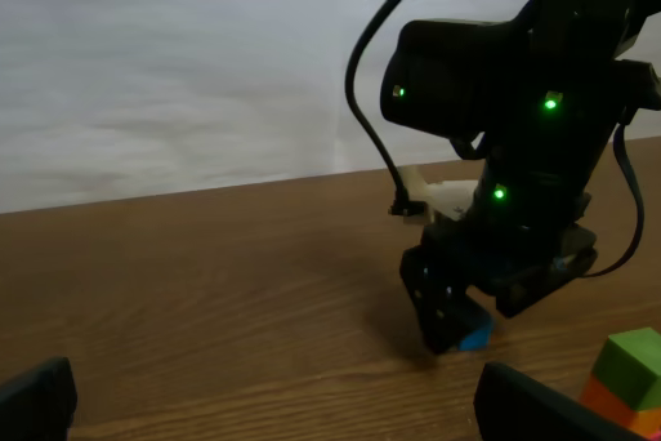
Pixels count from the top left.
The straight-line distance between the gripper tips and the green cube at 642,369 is 8.5 inches.
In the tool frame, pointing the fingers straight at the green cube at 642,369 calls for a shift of 7.0 inches right and 3.1 inches down.
